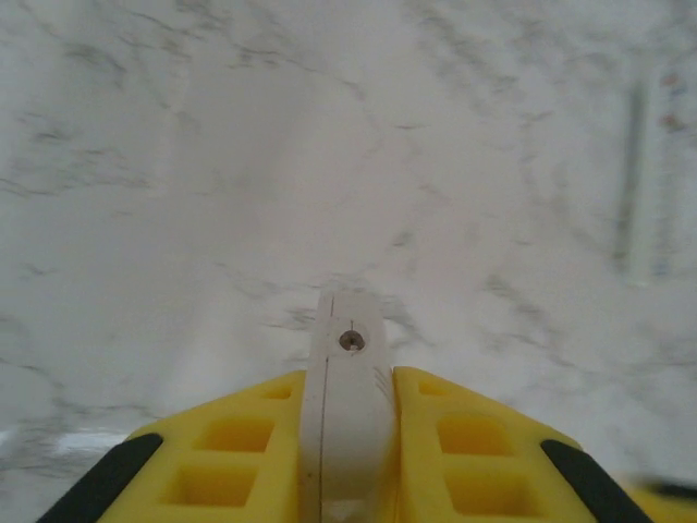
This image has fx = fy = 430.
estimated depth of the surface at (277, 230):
24.2 cm
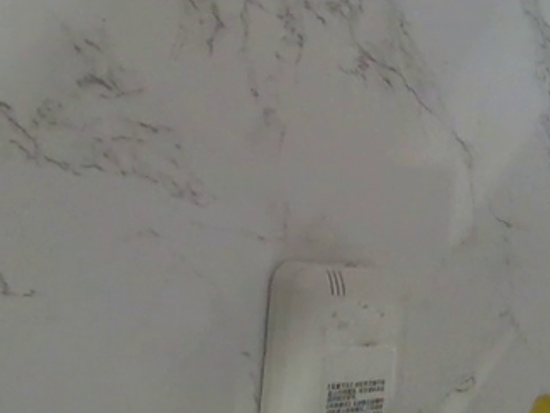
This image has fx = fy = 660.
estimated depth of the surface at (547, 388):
32.2 cm
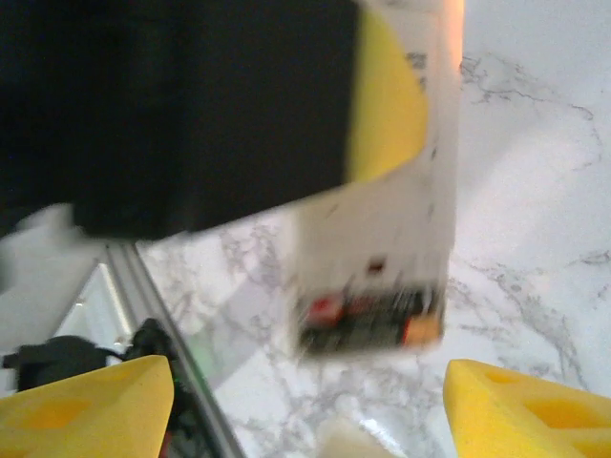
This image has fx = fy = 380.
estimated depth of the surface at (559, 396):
7.0 cm
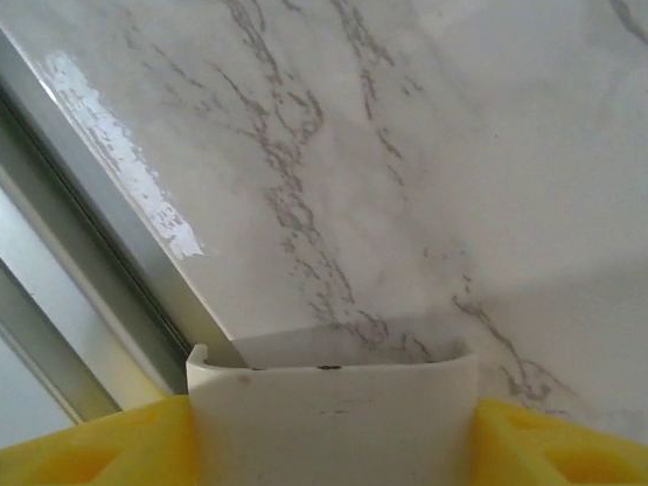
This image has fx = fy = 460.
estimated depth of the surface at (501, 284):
8.9 cm
